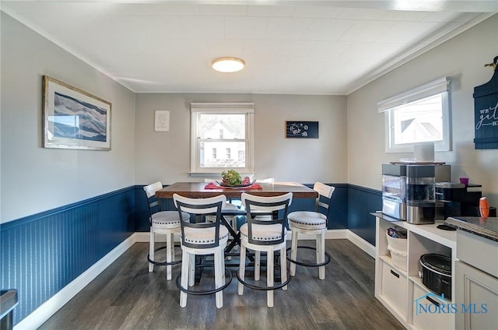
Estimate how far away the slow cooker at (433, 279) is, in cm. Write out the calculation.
Opposite edges: (437, 253), (438, 295)
Real span ≈ 29.0 cm
Span in the image = √((438 - 437)² + (295 - 253)²) = 42 px
Focal length ≈ 220 px
Distance from the camera = focal length × real span / span in the image = 220 × 29.0 / 42 = 151.9 cm
